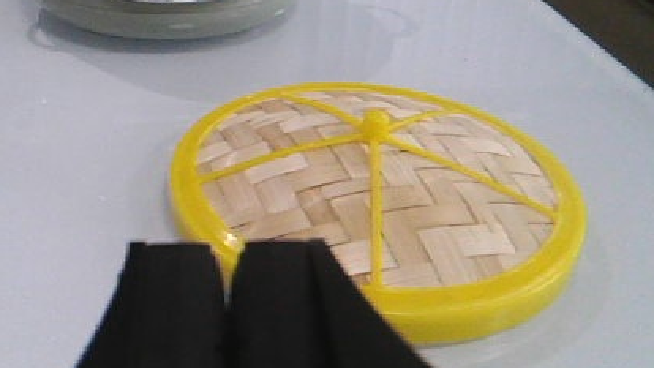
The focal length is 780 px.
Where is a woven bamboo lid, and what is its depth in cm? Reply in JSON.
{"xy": [454, 218], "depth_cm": 37.4}
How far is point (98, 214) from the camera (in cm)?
41.9
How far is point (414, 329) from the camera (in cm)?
33.5
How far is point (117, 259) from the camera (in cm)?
38.7
